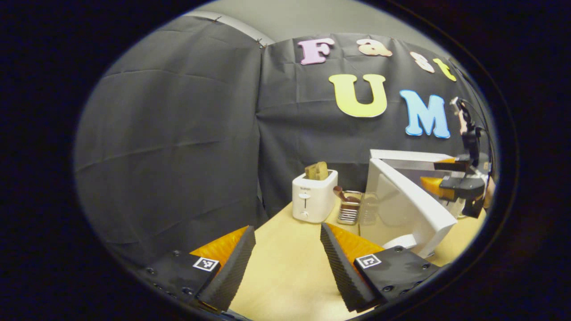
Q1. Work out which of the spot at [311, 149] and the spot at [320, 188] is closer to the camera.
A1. spot at [320, 188]

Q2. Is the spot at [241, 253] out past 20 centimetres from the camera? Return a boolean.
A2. false

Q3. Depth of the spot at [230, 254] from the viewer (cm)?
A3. 8.0

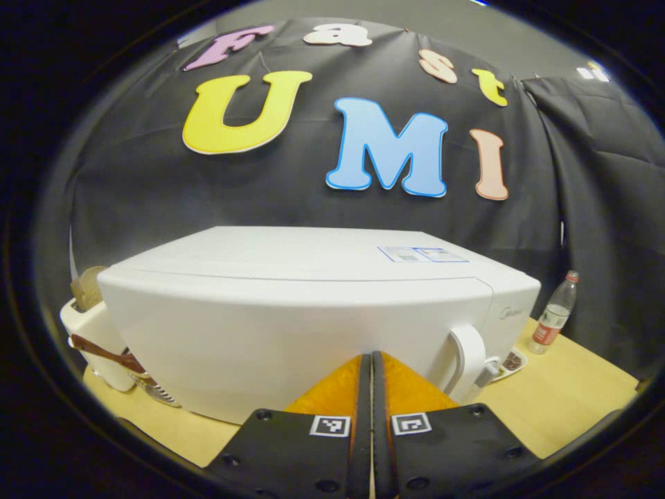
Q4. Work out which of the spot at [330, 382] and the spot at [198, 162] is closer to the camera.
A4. spot at [330, 382]

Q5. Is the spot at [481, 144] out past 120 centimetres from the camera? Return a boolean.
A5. false

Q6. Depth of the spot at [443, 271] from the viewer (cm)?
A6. 17.3

